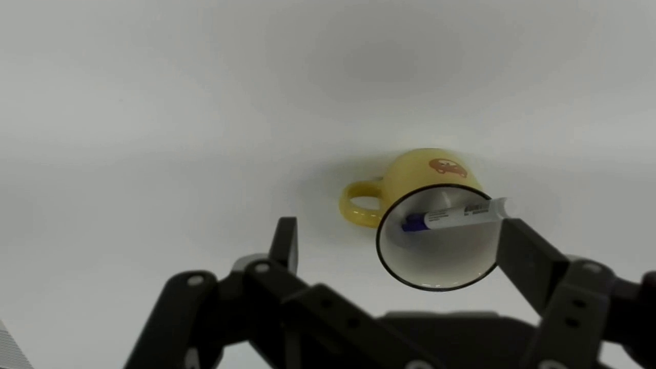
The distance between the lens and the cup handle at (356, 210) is 29.9 cm.
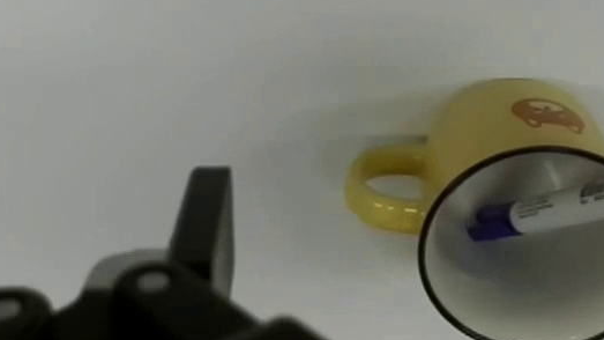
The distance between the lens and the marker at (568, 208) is 34.3 cm.
